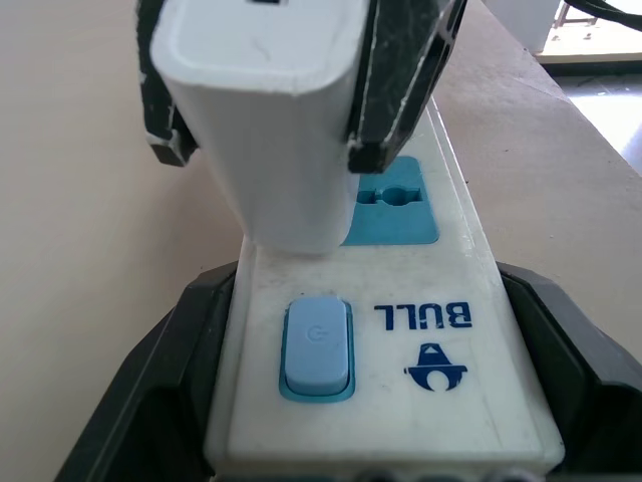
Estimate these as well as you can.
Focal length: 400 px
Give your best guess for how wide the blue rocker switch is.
1.2 centimetres.
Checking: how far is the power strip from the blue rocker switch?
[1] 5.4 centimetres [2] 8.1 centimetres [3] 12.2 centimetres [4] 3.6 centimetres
[4] 3.6 centimetres
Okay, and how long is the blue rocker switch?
1.9 centimetres.
